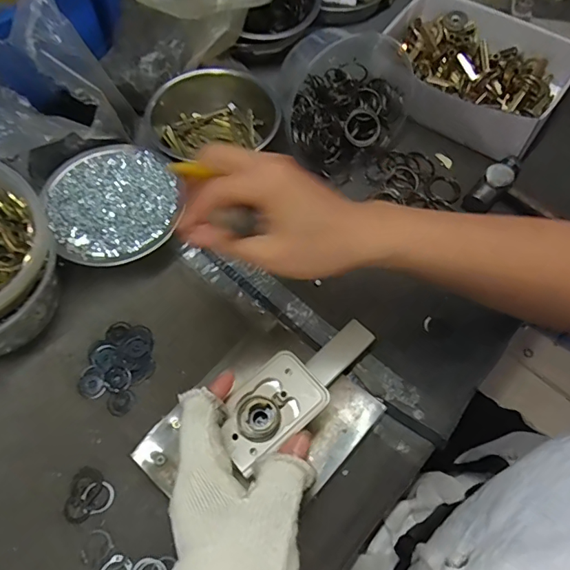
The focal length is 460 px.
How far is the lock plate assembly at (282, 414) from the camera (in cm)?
31.8
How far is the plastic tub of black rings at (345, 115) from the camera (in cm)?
48.4
